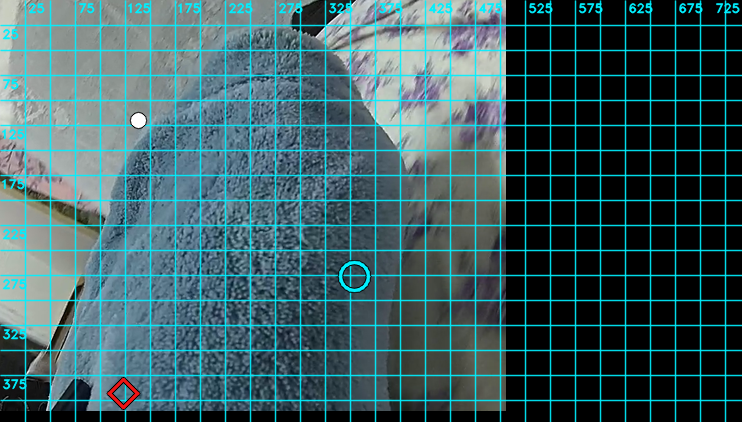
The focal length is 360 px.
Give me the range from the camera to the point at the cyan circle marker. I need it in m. About 0.083 metres.
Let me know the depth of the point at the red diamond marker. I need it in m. About 0.069 metres.
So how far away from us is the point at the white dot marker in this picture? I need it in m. About 0.857 metres.
